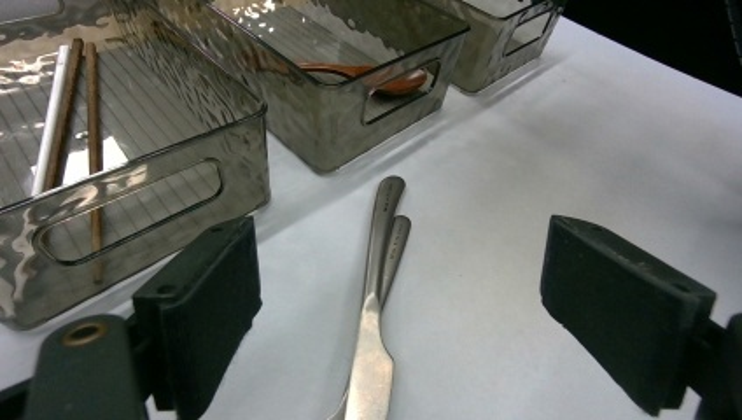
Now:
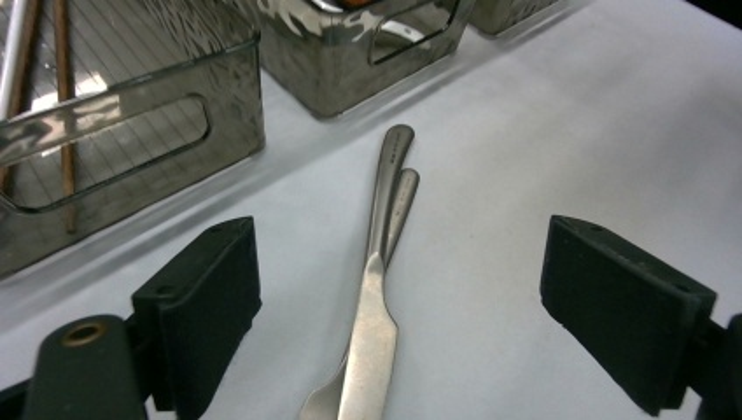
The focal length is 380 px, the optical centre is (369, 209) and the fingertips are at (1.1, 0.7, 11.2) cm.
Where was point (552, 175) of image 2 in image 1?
[534, 216]
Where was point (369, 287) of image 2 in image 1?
[366, 325]
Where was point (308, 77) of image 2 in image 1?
[308, 138]
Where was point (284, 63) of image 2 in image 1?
[287, 126]
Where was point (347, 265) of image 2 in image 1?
[347, 305]
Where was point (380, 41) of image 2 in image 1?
[373, 102]
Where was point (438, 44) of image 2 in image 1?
[424, 104]
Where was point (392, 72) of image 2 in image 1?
[384, 130]
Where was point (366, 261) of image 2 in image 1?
[364, 301]
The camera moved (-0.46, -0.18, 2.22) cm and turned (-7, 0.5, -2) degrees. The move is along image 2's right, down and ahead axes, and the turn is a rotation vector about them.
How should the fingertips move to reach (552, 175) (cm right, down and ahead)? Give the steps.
Same point in image 1: (534, 216)
Lens distortion: small
With the camera's turn undone = (534, 216) rotated by (7, -0.5, 2) degrees = (531, 175)
Shift in x = 531 - 552 = -21 px
Pixels from centre = 531 - 369 = 162 px
Depth = (focal length * move right - pixels from centre * move ahead) / shift = (380 * (-0.46) - 162 * 2.22) / (-21) = (-174.8 - 359.64) / (-21) = -534.44 / (-21) = 25.4 cm
Right of the camera = (x - centre x) * depth / focal length = (552 - 369) * 25.4 / 380 = 12.2 cm
Down from the camera = (y - centre y) * depth / focal length = (175 - 209) * 25.4 / 380 = -2.3 cm
From the fingertips = (right, down, depth) - fingertips = (12.2, -2.3, 25.4) - (1.1, 0.7, 11.2) = (11.1, -3.0, 14.2) cm
Between the fingers? no
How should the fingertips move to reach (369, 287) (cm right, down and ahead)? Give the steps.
Same point in image 1: (366, 325)
Lens distortion: small
With the camera's turn undone = (366, 325) rotated by (7, -0.5, 2) degrees = (360, 276)
Shift in y = 276 - 287 = -11 px
Pixels from centre = 276 - 209 = 67 px
Depth = (focal length * move down - pixels from centre * move ahead) / shift = (380 * (-0.18) - 67 * 2.22) / (-11) = (-68.4 - 148.74) / (-11) = -217.14 / (-11) = 19.7 cm
Right of the camera = (x - centre x) * depth / focal length = (369 - 369) * 19.7 / 380 = 0.0 cm
Down from the camera = (y - centre y) * depth / focal length = (287 - 209) * 19.7 / 380 = 4.0 cm
From the fingertips = (right, down, depth) - fingertips = (0.0, 4.0, 19.7) - (1.1, 0.7, 11.2) = (-1.1, 3.3, 8.5) cm
Between the fingers? no
